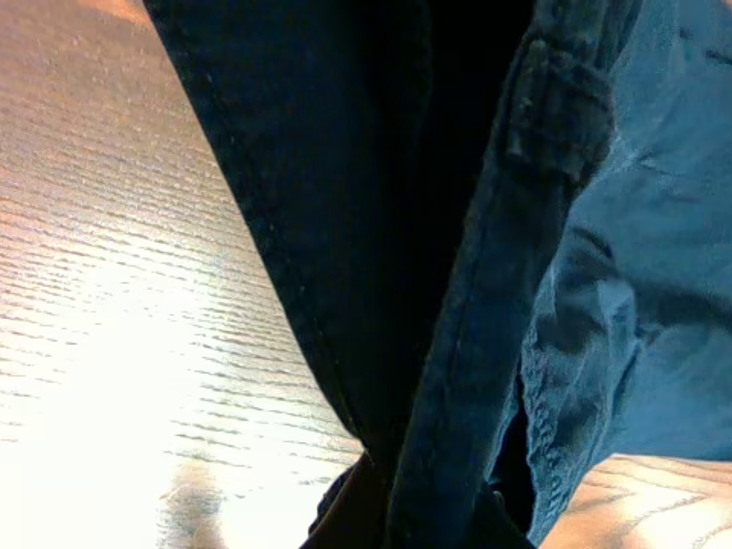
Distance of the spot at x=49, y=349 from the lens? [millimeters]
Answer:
The depth is 212 millimeters.
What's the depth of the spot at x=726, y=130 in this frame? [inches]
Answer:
10.6 inches, roughly.
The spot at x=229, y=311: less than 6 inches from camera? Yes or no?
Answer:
no
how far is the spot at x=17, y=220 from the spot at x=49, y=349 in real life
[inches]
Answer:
I get 2.1 inches.
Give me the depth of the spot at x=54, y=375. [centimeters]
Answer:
It's about 21.5 centimeters away.
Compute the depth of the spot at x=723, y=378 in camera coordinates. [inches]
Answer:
Roughly 12.4 inches.
